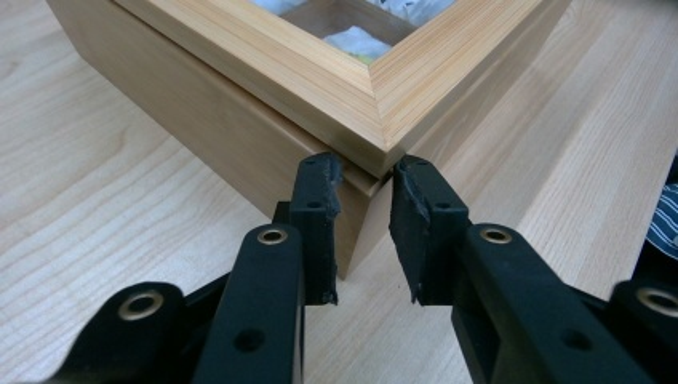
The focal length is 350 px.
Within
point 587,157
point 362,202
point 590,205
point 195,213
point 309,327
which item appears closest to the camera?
point 362,202

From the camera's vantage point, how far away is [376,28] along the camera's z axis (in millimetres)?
161

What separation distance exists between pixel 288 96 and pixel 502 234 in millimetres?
63

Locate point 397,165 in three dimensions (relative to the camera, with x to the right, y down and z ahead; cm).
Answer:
(1.6, -0.7, 9.7)

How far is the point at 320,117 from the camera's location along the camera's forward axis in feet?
0.300

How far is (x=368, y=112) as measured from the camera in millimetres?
90

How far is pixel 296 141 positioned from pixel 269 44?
1.16 inches

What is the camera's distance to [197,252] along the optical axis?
162 millimetres

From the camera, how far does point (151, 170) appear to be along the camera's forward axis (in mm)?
184

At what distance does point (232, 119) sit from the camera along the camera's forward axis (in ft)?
0.410

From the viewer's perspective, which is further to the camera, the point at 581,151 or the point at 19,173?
the point at 581,151

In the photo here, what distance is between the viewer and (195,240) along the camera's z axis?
16.5cm

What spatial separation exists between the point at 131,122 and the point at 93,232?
0.071 metres

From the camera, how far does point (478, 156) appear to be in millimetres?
210

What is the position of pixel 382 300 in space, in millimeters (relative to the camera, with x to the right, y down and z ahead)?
(20, 49, 158)

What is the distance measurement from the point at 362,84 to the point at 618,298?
2.88 inches

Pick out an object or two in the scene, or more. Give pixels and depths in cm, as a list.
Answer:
- box [240,136]: 13.2 cm

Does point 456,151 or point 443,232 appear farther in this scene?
point 456,151
